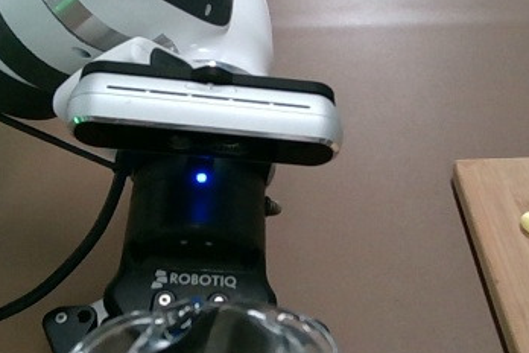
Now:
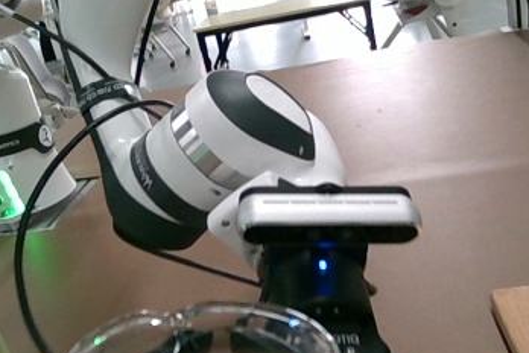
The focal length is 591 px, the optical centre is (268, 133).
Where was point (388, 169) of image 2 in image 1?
[353, 10]
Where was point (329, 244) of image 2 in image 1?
moved
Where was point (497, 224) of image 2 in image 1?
[468, 85]
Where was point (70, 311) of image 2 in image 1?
out of view
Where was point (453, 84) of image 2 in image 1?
out of view
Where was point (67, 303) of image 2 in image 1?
out of view
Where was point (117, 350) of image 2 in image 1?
on the gripper
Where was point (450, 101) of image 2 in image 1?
out of view
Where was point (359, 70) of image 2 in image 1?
out of view
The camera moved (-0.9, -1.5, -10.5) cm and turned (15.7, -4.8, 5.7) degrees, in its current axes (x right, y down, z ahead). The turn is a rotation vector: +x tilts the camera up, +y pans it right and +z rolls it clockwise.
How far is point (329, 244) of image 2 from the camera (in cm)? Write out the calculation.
Match in image 1: it moved, so can't triangulate
Depth by eye ≈ 32.0 cm
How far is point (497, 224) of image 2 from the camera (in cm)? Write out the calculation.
Match in image 1: (468, 85)
Lens distortion: small
Corrected for the turn = (468, 85) rotated by (-15.7, 4.8, -5.7) degrees = (530, 226)
Disparity in x = 530 - 497 = 33 px
Pixels from centre = 530 - 268 = 262 px
Depth = (focal length × move right - pixels from centre × move ahead) / disparity = (591 × (-0.9) - 262 × (-10.5)) / 33 = (-531.9 - (-2751)) / 33 = 2219.1 / 33 = 67.2 cm
